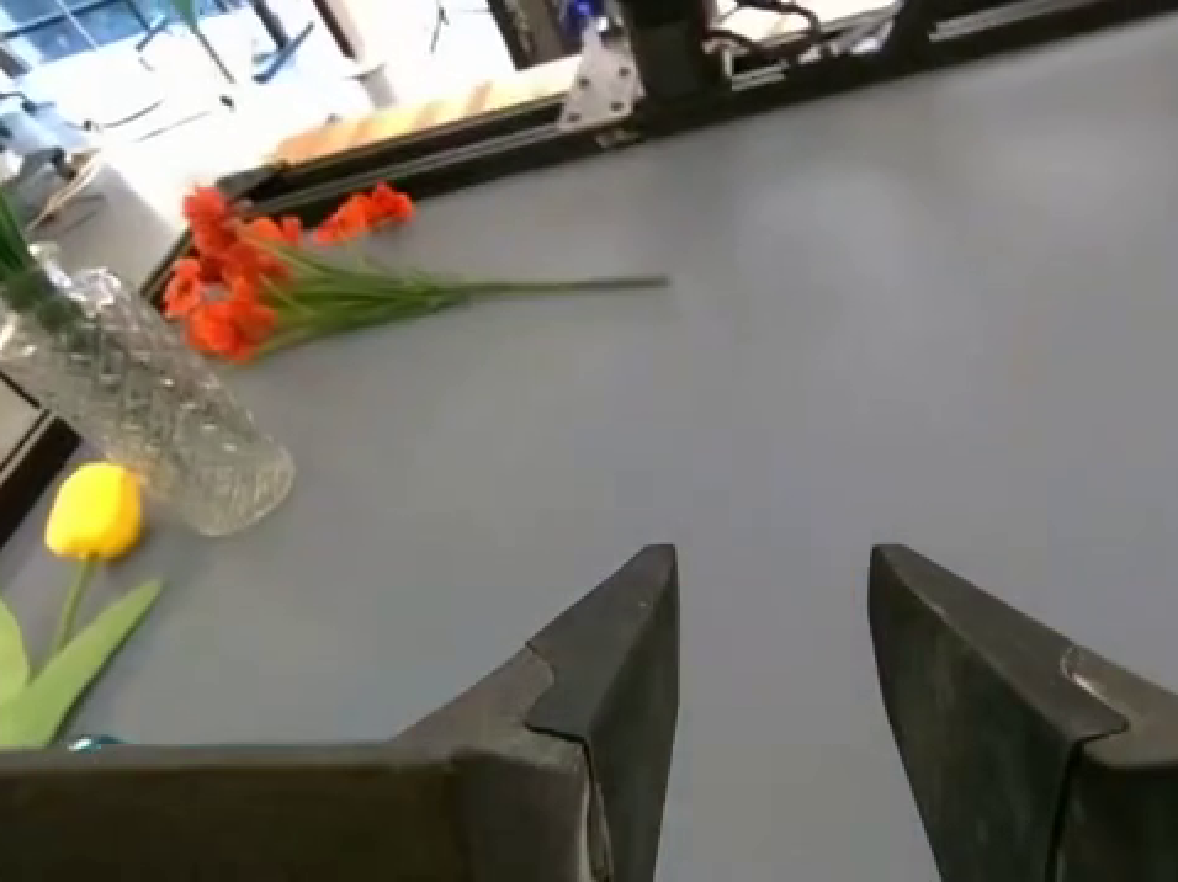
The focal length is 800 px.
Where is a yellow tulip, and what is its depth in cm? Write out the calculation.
Position in the image: (97, 508)
Endpoints: (93, 464), (93, 558)
Size in pixels = 558 − 464 = 94 px
Real size ≈ 4.5 cm
Distance = focal length × real size / size in pixels = 800 × 4.5 / 94 = 38.3 cm
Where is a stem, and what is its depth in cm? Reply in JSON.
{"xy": [87, 562], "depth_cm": 36.3}
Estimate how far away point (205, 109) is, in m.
3.554
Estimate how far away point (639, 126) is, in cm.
51.8
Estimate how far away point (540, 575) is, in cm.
30.3
